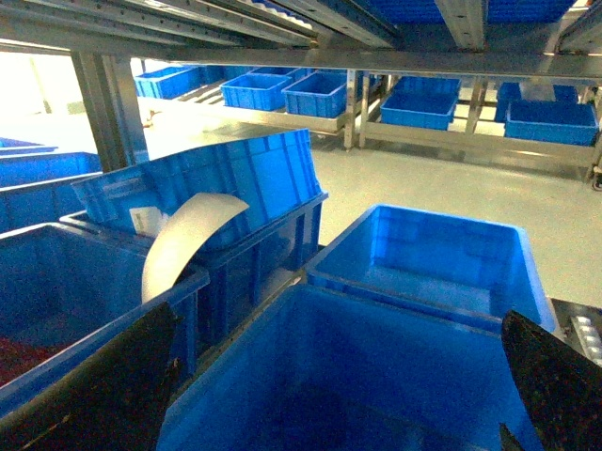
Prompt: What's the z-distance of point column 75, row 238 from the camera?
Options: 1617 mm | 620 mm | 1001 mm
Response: 620 mm

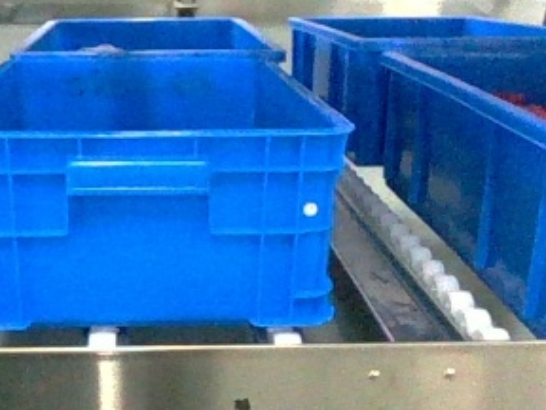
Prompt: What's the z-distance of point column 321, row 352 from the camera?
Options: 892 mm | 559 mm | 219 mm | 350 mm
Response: 559 mm

